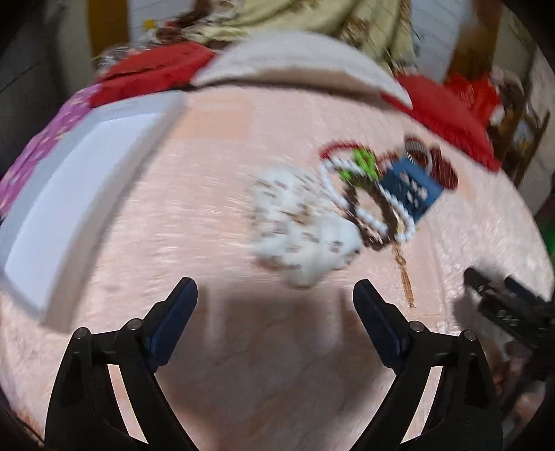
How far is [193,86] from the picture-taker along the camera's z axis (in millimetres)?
340

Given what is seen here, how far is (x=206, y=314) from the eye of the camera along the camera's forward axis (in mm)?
128

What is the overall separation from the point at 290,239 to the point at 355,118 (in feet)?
0.95

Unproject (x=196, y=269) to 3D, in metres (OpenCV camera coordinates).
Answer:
(-0.056, 0.031, 0.145)

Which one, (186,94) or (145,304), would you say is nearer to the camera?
(145,304)

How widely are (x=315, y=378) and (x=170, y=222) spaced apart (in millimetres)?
160

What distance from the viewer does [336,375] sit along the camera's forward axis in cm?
11.0

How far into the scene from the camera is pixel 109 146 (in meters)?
0.22

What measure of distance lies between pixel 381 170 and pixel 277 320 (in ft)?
0.67

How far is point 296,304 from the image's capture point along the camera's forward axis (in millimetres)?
137

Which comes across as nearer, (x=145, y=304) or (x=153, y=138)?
(x=145, y=304)

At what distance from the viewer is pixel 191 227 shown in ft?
0.54

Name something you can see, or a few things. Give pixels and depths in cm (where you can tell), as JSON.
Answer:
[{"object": "white tray", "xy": [69, 194]}, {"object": "white spotted scrunchie", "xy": [305, 229], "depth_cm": 13.2}]

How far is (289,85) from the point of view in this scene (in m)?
0.37

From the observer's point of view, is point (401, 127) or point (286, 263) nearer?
point (286, 263)

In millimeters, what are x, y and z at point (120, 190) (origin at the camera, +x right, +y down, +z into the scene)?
(-147, -35, 164)

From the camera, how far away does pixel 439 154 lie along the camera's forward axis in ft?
0.77

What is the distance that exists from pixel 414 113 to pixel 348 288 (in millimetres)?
454
